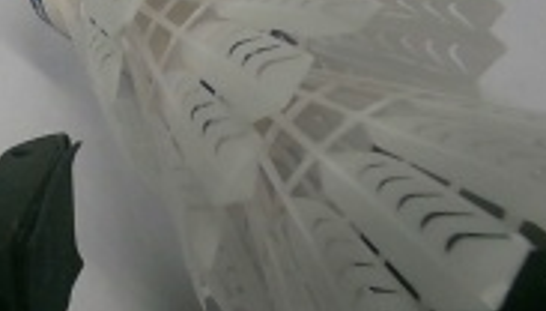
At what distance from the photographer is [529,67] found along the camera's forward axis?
0.488ft

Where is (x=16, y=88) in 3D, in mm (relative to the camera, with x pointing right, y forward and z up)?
(-62, 151, 16)

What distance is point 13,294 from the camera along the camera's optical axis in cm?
6.7

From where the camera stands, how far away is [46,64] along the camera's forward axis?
6.06 inches

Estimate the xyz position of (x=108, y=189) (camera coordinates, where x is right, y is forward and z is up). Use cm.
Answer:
(-3.6, 13.7, -0.7)

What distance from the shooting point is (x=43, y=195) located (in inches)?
3.18

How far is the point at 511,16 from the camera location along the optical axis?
0.16 m

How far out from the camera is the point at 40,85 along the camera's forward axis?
0.15 metres

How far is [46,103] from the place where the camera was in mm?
148

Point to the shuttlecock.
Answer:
[314,156]

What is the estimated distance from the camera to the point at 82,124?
0.476 ft
